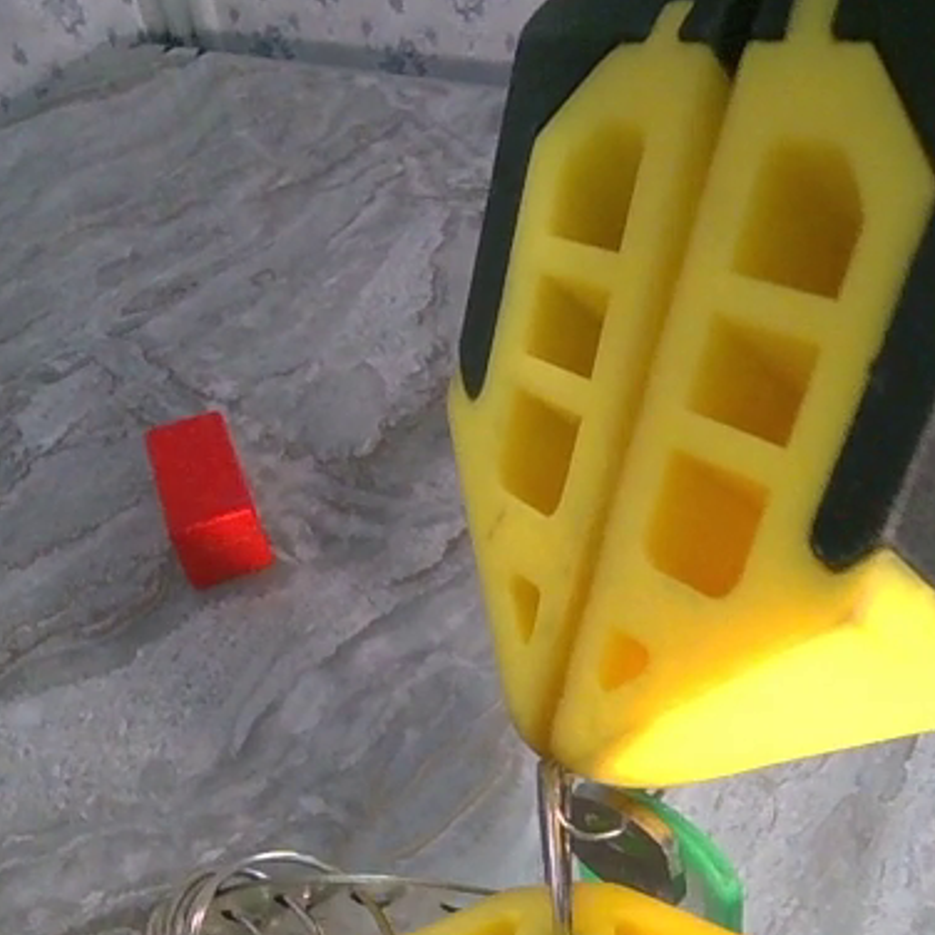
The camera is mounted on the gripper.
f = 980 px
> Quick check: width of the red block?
3.0 cm.
